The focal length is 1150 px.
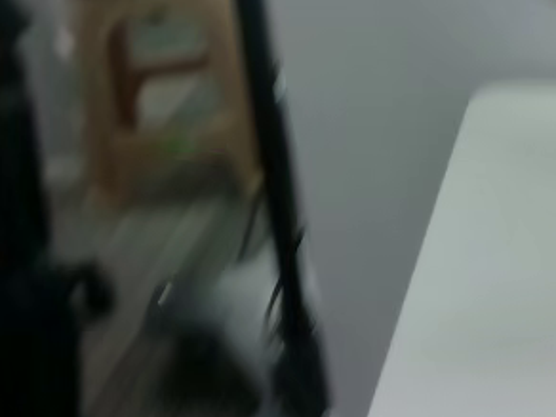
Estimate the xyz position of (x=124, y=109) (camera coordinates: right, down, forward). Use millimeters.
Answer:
(-292, -190, 2220)

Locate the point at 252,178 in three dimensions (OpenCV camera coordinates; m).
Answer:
(-0.046, -0.055, 2.076)

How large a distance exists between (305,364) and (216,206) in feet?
2.47

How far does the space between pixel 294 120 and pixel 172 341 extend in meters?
0.97

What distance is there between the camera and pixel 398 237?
37.55 inches

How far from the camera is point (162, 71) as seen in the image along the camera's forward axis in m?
2.24

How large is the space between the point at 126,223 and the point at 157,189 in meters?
0.12

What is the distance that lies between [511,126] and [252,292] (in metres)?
1.02

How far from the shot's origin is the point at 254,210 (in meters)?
2.17

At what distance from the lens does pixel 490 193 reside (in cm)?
67.8

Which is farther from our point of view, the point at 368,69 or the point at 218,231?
the point at 218,231

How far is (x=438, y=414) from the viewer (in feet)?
1.72

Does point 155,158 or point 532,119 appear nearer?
point 532,119

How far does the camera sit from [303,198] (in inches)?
38.45

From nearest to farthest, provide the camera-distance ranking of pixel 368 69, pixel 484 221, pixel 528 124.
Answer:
pixel 484 221 → pixel 528 124 → pixel 368 69

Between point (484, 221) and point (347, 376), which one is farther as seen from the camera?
point (347, 376)

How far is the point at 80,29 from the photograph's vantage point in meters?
2.10

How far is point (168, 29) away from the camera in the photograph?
8.119 feet

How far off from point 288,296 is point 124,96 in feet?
2.96

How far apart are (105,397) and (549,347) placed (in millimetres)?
1309

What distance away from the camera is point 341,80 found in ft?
2.90

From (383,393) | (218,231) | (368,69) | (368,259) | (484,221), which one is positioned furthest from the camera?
(218,231)

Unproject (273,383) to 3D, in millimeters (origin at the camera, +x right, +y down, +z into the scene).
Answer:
(-5, 233, 1566)
